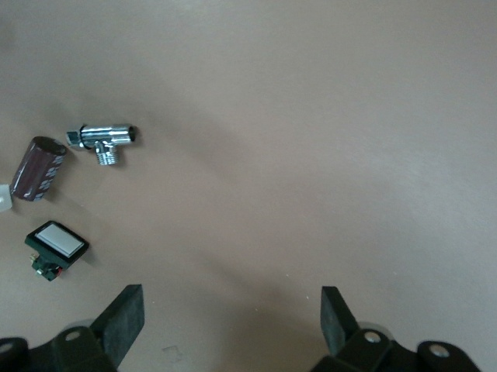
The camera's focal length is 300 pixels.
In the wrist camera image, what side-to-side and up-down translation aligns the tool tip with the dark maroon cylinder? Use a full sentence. To aim the arm at the dark maroon cylinder, jog it 19.1 centimeters to the left and 7.1 centimeters up.
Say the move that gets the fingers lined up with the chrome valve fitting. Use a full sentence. Pointing the fingers straight at the chrome valve fitting calls for a shift of 12.5 centimeters to the left and 9.8 centimeters up.
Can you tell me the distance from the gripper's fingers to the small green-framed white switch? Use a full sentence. The small green-framed white switch is located 23.4 centimeters from the end effector's fingertips.
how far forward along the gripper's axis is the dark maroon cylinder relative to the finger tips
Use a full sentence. Depth-wise, along the approach, the dark maroon cylinder lies in front of the fingers by 12.6 centimeters.
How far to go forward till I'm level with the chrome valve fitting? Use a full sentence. Measured along the approach axis, the fingertips are short of the chrome valve fitting by 12.1 centimeters.
